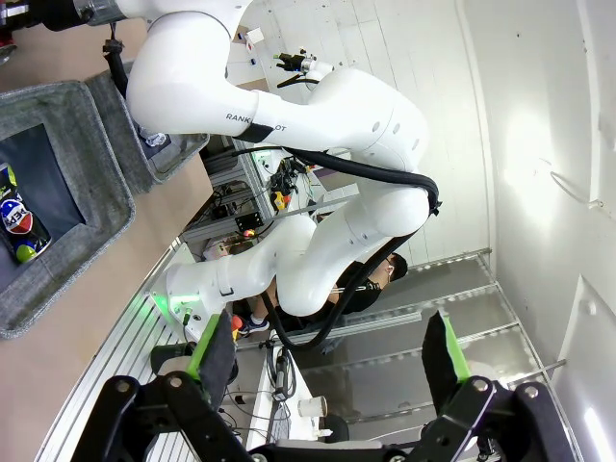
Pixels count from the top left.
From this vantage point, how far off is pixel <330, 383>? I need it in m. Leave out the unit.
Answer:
3.24
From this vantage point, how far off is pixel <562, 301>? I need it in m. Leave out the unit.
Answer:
2.24
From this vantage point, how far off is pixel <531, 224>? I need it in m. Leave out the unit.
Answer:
2.58
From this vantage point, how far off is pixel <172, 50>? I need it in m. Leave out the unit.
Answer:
0.27
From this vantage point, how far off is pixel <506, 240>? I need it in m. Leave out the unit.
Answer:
3.20
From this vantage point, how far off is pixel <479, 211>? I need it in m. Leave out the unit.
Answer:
3.55
